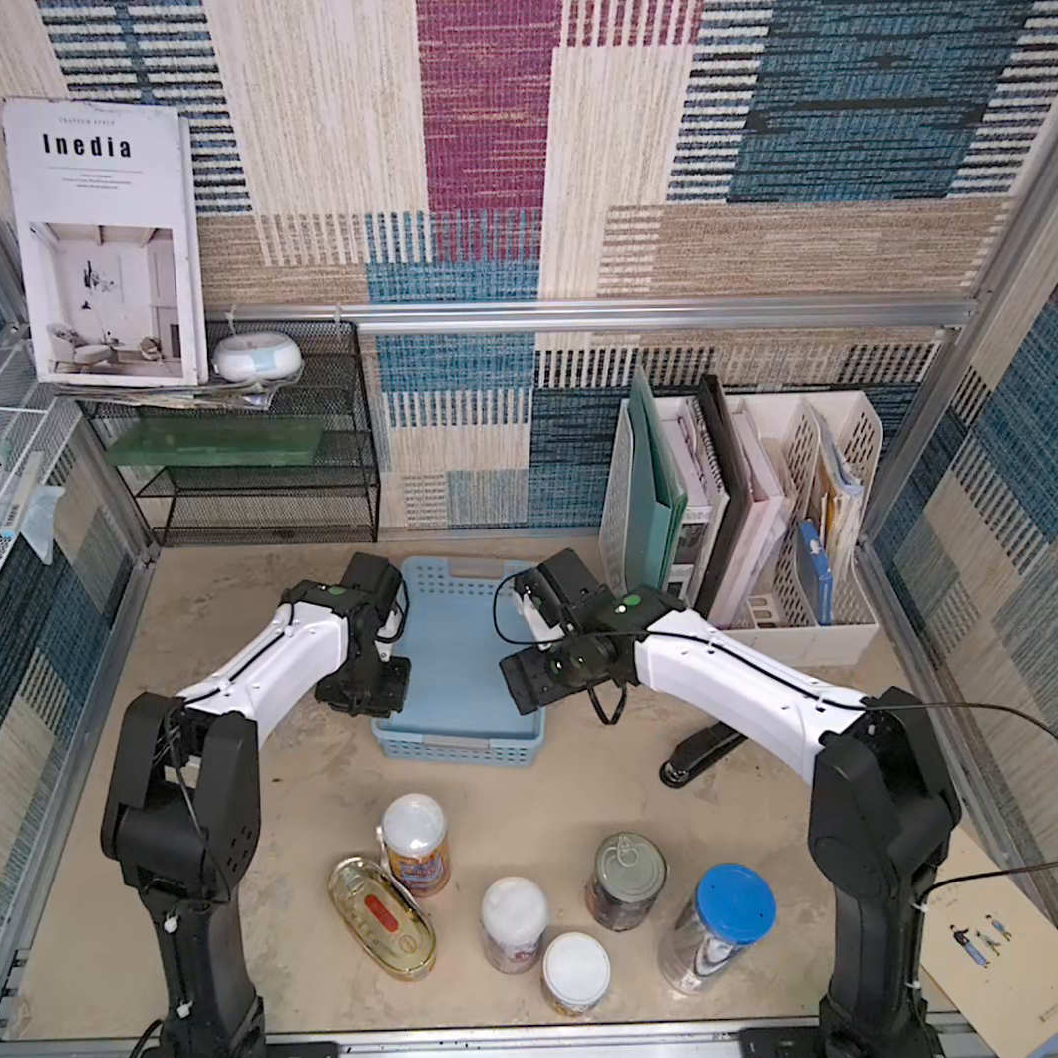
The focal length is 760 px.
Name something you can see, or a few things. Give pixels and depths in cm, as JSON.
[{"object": "orange fruit can white lid", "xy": [577, 966], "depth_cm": 75.9}, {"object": "dark tomato tin can", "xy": [630, 873], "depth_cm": 78.4}, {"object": "white Inedia magazine", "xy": [115, 270], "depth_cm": 79.4}, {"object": "pink book in organizer", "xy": [753, 570], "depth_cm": 99.1}, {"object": "white file organizer box", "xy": [762, 504], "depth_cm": 83.8}, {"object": "white round device", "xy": [244, 356], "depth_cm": 87.8}]
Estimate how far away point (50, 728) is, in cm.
100.8
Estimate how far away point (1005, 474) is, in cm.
94.6
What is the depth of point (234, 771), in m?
0.548
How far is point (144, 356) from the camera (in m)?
0.821
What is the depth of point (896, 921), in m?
0.551
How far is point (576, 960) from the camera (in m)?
0.763
